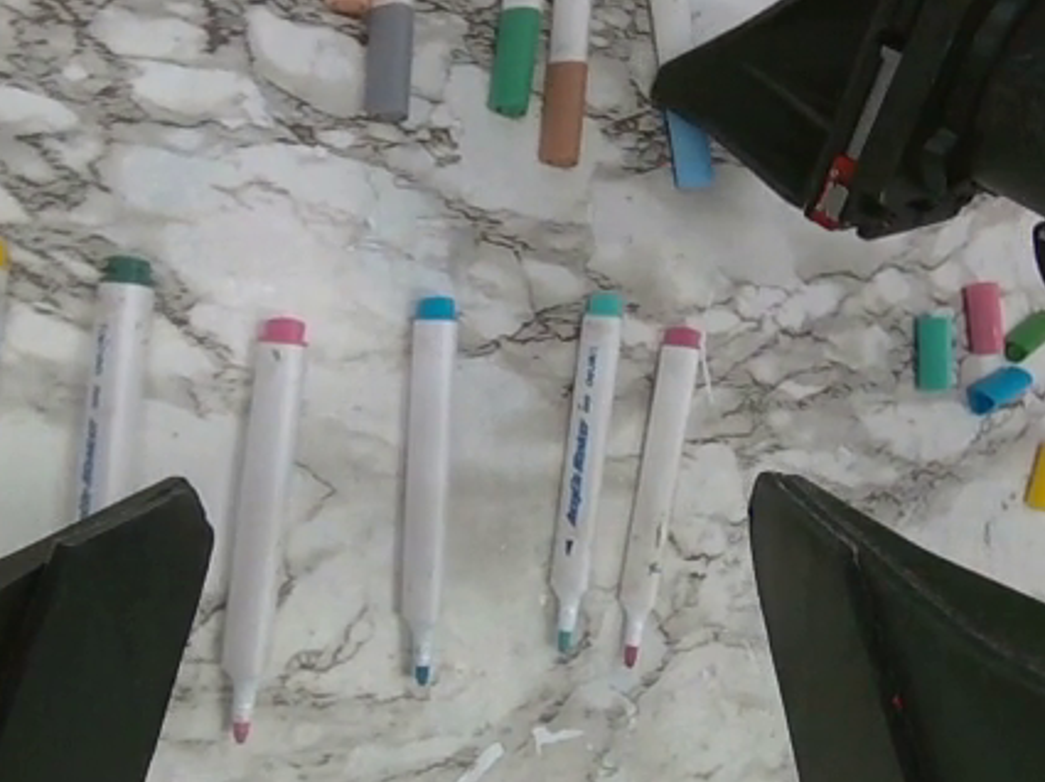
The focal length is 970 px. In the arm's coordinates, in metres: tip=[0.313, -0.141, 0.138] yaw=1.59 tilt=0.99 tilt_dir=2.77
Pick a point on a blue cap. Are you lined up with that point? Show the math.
Blue cap: pixel (433, 308)
Spot straight below the gripper: (259, 453)
Gap right in the image ≈ 0.050 m
Gap up in the image ≈ 0.039 m
Image right, in the arm's axes = (cos(yaw), sin(yaw)) = (cos(1.59), sin(1.59)) = (-0.019, 1.000)
Image up, in the arm's axes = (-sin(yaw), cos(yaw)) = (-1.000, -0.019)
Move = gap right × image right + gap up × image up = 0.050 × (-0.019, 1.000) + 0.039 × (-1.000, -0.019) = (-0.040, 0.049) m
Goal = tip + move = (0.313, -0.141) + (-0.040, 0.049) = (0.273, -0.092) m
Length of the move = √((-0.040)² + 0.049²) = 0.063 m
Lined up (within 0.02 m)? 0.063 ≥ 0.02, so no
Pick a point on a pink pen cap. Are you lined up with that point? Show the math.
Pink pen cap: pixel (982, 296)
Spot straight below the gripper: (259, 453)
Gap right in the image ≈ 0.305 m
Gap up in the image ≈ 0.053 m
Image right, in the arm's axes = (cos(yaw), sin(yaw)) = (cos(1.59), sin(1.59)) = (-0.019, 1.000)
Image up, in the arm's axes = (-sin(yaw), cos(yaw)) = (-1.000, -0.019)
Move = gap right × image right + gap up × image up = 0.305 × (-0.019, 1.000) + 0.053 × (-1.000, -0.019) = (-0.059, 0.304) m
Goal = tip + move = (0.313, -0.141) + (-0.059, 0.304) = (0.254, 0.163) m
Length of the move = √((-0.059)² + 0.304²) = 0.310 m
Lined up (within 0.02 m)? 0.310 ≥ 0.02, so no
